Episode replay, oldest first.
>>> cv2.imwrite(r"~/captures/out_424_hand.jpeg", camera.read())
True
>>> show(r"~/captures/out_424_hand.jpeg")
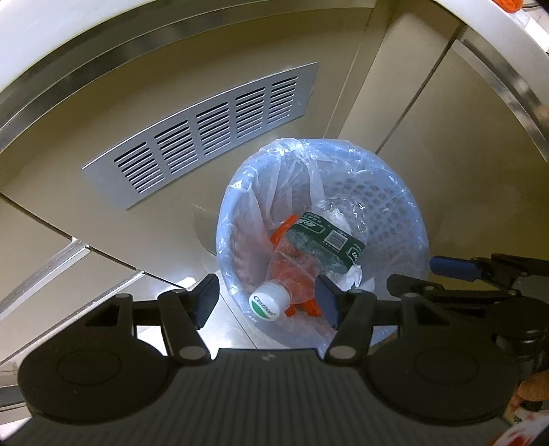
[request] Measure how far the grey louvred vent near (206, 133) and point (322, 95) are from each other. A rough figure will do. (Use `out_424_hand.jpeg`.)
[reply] approximately 6 in
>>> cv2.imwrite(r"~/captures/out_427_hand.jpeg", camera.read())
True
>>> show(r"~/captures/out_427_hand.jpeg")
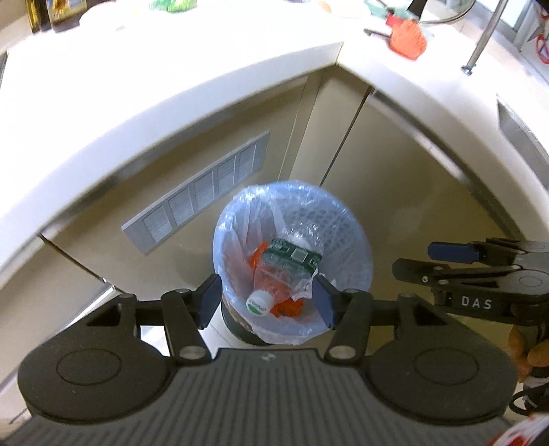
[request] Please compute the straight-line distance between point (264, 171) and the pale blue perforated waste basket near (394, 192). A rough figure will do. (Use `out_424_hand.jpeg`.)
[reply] approximately 7 in
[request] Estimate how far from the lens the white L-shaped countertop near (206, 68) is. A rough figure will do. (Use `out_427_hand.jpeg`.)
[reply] approximately 7 in
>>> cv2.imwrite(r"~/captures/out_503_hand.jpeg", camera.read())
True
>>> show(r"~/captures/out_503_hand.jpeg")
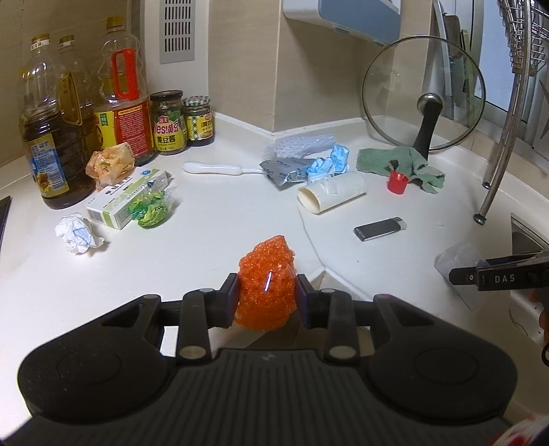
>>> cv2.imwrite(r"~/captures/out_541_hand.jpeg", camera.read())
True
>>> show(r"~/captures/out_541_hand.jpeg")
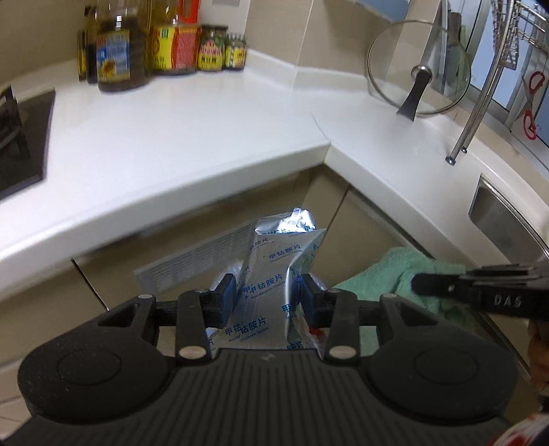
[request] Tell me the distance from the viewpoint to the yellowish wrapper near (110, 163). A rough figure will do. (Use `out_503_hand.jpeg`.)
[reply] approximately 13 in
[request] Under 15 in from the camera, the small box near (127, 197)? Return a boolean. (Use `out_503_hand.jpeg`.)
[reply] true
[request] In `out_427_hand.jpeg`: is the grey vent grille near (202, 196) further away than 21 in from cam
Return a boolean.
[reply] false
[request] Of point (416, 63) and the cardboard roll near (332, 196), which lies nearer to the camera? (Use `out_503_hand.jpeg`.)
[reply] the cardboard roll near (332, 196)
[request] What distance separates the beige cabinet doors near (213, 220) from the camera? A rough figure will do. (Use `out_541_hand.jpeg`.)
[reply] approximately 14 in
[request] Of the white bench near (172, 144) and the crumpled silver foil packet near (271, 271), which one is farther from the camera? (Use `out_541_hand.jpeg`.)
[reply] the white bench
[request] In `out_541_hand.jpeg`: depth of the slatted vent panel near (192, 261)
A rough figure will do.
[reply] approximately 15 in
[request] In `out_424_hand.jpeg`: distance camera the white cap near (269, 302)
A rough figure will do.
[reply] approximately 9 in
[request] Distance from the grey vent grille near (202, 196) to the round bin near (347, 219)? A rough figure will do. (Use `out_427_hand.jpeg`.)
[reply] approximately 9 in
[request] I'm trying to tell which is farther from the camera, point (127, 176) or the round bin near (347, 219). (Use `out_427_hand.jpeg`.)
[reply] the round bin near (347, 219)
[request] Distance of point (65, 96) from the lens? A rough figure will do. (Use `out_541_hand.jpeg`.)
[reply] approximately 15 in
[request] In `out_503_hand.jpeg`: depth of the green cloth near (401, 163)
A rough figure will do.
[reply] approximately 17 in
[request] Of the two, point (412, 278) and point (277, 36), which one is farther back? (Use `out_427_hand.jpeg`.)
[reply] point (277, 36)
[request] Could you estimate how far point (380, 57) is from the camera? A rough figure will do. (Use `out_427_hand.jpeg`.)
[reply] approximately 9 in
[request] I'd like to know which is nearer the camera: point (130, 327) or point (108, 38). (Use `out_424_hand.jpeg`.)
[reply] point (130, 327)
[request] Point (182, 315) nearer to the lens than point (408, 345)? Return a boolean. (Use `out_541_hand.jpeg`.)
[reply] false
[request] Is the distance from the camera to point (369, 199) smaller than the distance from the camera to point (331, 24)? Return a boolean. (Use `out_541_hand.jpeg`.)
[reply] true
